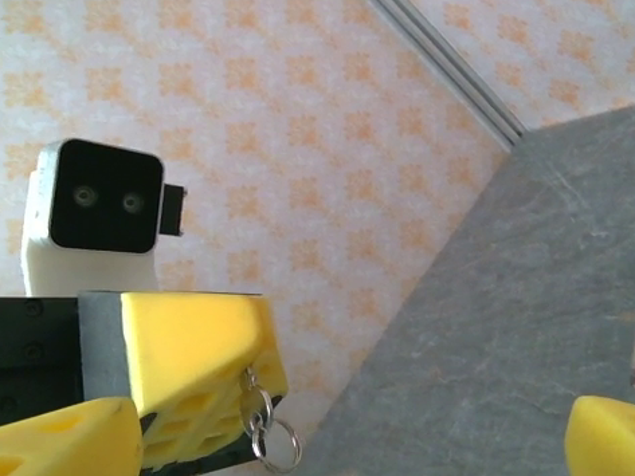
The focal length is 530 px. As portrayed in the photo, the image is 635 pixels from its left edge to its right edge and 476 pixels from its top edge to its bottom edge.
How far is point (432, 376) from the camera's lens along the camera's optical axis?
62.0 cm

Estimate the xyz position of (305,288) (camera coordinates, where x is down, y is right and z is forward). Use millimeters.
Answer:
(78, -18, 811)

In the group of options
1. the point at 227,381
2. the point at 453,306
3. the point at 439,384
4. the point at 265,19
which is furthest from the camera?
the point at 265,19

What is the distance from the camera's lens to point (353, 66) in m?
0.832

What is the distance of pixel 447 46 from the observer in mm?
849

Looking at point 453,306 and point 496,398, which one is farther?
point 453,306

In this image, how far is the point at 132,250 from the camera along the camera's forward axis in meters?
0.217

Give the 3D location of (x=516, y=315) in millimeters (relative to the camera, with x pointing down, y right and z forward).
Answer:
(86, 219, 567)

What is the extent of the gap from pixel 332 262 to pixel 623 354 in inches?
18.34

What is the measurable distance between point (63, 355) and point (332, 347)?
0.664 m

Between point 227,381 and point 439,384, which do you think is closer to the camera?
point 227,381

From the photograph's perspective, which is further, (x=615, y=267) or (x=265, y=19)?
(x=265, y=19)

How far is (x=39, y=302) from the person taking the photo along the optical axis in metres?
0.184

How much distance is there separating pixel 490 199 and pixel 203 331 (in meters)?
0.728

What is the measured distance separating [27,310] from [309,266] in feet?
2.090

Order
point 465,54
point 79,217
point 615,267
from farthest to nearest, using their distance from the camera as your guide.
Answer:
point 465,54, point 615,267, point 79,217

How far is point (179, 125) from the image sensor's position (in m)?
0.752

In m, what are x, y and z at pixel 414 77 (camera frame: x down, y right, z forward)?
(-0.270, 0.162, 0.864)

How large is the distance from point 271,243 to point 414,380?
29.3 cm

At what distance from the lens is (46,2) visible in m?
0.702

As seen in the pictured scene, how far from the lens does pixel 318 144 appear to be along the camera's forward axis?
0.815m

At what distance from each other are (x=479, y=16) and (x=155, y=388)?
77.3 cm

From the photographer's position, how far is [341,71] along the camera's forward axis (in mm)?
826
